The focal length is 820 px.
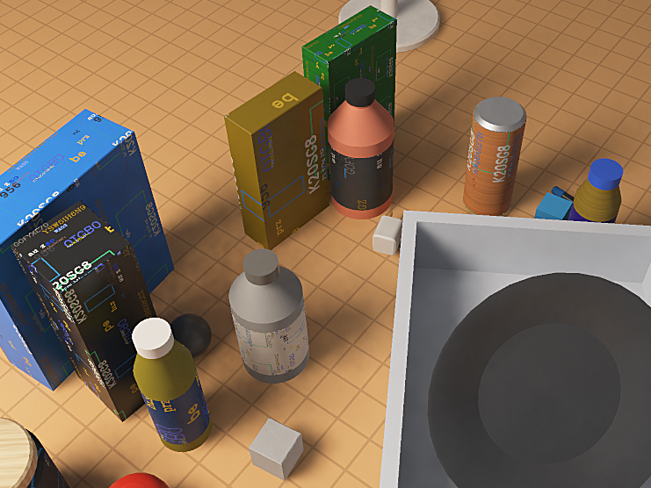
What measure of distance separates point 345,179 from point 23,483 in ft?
1.42

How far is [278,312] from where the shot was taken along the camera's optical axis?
70.1 cm

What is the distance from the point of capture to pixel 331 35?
84.4 centimetres

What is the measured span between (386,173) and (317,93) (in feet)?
0.41

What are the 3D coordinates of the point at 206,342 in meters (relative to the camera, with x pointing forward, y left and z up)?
(0.780, 0.114, -0.094)

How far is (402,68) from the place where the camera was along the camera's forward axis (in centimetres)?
108.1

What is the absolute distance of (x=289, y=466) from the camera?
2.327 ft

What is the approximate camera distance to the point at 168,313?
836 millimetres

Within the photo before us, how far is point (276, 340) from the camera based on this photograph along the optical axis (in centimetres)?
72.3

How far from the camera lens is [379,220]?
90.7 centimetres

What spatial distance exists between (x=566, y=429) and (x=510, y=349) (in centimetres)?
8.2

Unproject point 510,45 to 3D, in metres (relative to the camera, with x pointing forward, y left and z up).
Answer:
(1.105, -0.252, 0.271)

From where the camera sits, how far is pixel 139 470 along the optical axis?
0.73 meters

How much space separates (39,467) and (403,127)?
583 mm

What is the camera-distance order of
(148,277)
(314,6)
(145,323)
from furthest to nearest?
(314,6) → (148,277) → (145,323)

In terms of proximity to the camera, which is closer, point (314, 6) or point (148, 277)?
point (148, 277)

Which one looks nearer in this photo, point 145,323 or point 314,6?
point 145,323

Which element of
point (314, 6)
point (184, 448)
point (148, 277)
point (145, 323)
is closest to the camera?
point (145, 323)

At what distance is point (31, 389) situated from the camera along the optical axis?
0.79 metres

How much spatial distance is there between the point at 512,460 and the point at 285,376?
0.23 m

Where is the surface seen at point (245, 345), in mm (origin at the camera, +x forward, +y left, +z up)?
(742, 73, -92)

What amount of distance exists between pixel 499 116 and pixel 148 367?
16.50 inches
